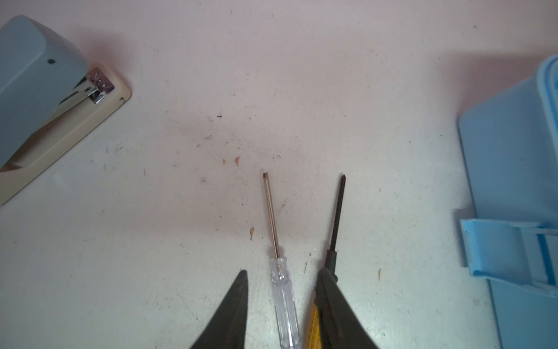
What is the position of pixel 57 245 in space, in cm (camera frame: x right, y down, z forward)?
(-19.2, 5.9, 16.7)

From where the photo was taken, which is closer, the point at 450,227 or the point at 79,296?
the point at 79,296

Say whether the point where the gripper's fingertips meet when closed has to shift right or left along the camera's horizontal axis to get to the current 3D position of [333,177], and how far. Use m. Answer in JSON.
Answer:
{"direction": "right", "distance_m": 0.053}

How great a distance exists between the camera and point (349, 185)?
0.623 feet

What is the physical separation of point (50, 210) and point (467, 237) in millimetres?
374

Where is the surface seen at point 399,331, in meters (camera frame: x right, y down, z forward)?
(0.106, 0.133, 0.173)

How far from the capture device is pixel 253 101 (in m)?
0.197

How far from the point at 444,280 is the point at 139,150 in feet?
1.008

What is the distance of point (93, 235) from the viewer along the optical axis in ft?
0.556

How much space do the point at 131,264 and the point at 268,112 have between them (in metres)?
0.178

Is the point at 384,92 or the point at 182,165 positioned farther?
the point at 384,92

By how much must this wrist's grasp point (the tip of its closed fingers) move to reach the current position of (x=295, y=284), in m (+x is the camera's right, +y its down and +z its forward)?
(0.014, 0.043, 0.079)

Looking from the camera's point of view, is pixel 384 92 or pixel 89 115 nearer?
pixel 89 115

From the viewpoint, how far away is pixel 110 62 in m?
0.193

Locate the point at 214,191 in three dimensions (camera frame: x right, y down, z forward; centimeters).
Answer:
(-6.2, 1.7, 18.1)

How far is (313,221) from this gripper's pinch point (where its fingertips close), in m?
0.094

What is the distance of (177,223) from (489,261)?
276 millimetres

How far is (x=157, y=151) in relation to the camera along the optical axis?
18.3 cm

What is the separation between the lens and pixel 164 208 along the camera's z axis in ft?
0.579

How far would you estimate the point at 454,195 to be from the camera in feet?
0.638

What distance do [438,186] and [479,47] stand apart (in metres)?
0.166

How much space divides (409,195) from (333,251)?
9.4 centimetres

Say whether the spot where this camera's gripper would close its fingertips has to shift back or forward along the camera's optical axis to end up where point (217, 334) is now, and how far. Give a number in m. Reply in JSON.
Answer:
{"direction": "back", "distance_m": 0.033}

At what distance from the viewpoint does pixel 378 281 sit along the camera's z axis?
0.178 meters

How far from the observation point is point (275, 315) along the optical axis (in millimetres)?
169
